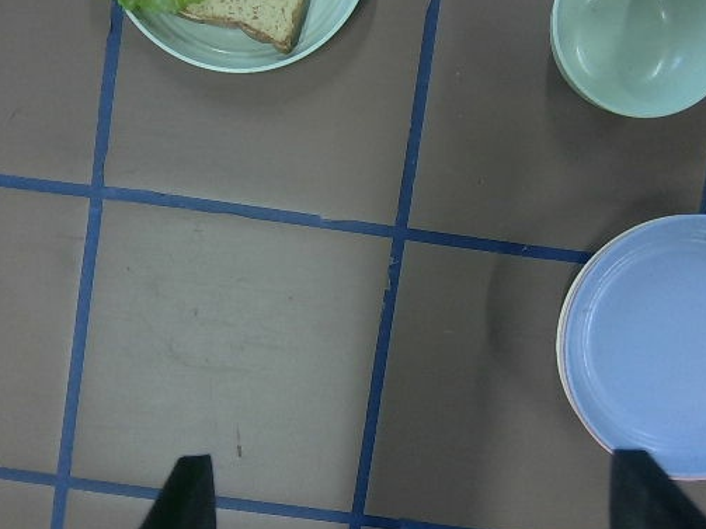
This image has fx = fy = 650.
- If the hand keeps moving straight where it points, how far until the fingertips are level with the blue plate at [680, 350], in m?
- 0.359 m
- does the gripper need to shift right to line up with the blue plate at [680, 350]
True or false?
- true
